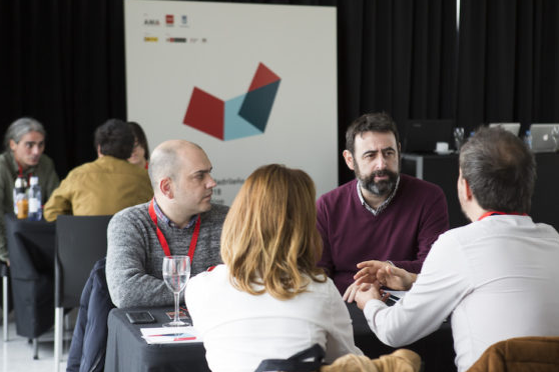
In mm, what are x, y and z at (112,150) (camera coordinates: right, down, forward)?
(-928, -198, 4030)

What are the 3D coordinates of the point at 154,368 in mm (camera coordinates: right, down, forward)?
(-312, 458, 1816)

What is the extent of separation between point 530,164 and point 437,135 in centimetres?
493

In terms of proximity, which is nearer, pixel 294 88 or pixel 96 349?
pixel 96 349

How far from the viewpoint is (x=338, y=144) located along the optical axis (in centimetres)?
682

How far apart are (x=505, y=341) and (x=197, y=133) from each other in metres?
4.65

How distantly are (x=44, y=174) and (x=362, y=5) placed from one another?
11.4 ft

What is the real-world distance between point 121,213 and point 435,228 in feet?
3.97

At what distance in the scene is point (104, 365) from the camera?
2335mm

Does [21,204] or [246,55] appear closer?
[21,204]

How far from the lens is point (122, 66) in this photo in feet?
19.9

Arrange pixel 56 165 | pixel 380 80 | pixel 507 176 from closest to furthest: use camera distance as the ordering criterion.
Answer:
pixel 507 176 < pixel 56 165 < pixel 380 80

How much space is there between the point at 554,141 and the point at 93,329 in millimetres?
5750

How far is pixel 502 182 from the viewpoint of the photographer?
182 centimetres

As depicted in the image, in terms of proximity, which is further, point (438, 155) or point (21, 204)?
point (438, 155)

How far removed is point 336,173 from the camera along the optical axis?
21.1ft

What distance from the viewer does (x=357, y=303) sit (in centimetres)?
222

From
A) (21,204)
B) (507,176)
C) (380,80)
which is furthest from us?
(380,80)

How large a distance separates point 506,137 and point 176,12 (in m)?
4.39

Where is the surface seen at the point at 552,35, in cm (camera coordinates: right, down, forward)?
(286, -158, 762)

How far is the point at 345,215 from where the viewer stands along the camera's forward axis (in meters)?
2.90

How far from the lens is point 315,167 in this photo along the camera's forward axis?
6.37 metres

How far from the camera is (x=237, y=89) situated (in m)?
6.08
